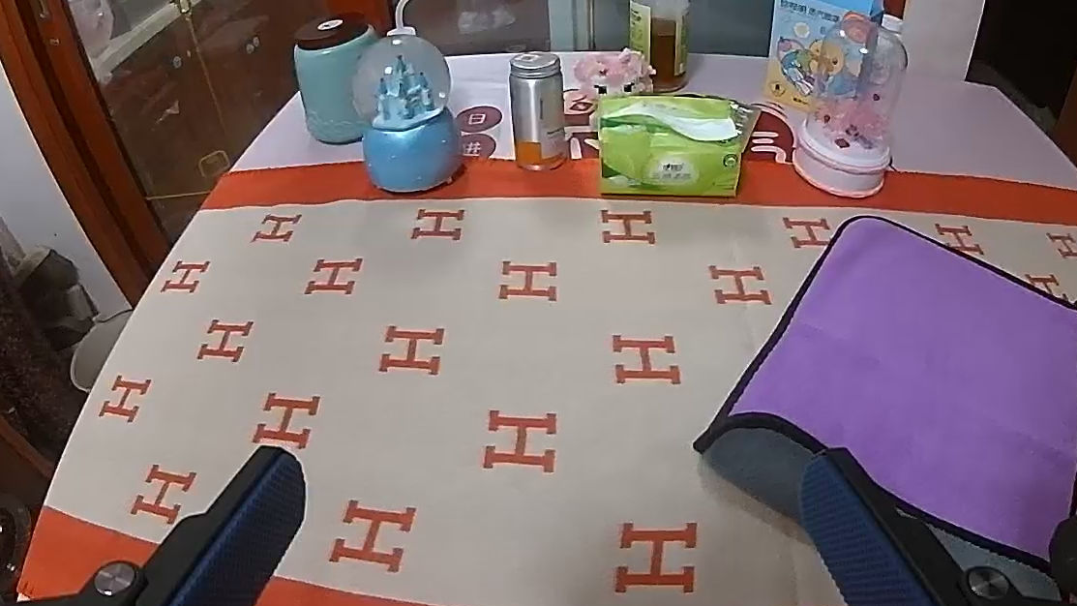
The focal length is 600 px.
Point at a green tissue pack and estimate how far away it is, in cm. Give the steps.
Pixel: (659, 145)
Edge pixels: (599, 145), (745, 145)
Span in pixels = 745 - 599 = 146 px
Actual span ~ 13.5 cm
Distance = focal length * actual span / span in pixels = 600 * 13.5 / 146 = 55.5 cm
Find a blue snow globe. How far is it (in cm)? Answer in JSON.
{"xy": [412, 150], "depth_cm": 55.1}
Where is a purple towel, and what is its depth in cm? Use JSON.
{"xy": [912, 355], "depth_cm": 40.1}
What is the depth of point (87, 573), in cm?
29.8
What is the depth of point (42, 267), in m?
1.12
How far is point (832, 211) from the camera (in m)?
0.54
